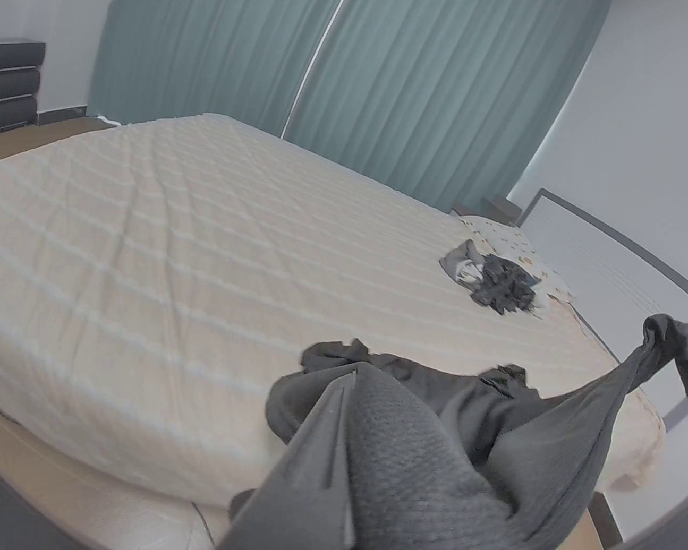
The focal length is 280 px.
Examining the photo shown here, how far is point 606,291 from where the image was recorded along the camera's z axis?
0.933 meters

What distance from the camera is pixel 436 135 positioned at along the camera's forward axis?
1.617m

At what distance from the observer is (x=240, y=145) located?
0.982 meters

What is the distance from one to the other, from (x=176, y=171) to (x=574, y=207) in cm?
182.0

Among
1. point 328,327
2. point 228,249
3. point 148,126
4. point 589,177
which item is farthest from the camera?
point 589,177

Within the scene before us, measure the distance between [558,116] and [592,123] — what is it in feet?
1.217

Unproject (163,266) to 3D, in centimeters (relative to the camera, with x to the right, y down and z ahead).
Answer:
(-27.5, -0.7, 38.2)

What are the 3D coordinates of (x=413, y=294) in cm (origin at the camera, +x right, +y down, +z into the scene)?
(16.2, 4.8, 63.6)

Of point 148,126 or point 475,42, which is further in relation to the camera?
point 475,42

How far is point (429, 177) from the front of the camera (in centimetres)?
179.3

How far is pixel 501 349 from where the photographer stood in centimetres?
60.4

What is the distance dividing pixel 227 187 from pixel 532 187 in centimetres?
190.7

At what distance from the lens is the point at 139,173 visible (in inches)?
20.53

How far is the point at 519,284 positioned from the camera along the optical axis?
0.827m

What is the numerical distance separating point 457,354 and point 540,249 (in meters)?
1.300

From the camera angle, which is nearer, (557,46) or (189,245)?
(189,245)

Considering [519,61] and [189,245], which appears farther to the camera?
[519,61]

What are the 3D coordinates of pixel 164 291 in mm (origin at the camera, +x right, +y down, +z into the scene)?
(-251, 29, 352)

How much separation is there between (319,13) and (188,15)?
0.861 meters

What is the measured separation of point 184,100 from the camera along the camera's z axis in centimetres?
148.9

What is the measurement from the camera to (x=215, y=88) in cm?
145.4

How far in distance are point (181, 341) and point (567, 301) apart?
1500 mm

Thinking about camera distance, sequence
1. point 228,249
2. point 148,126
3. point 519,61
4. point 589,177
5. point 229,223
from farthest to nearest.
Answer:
point 519,61
point 589,177
point 148,126
point 229,223
point 228,249
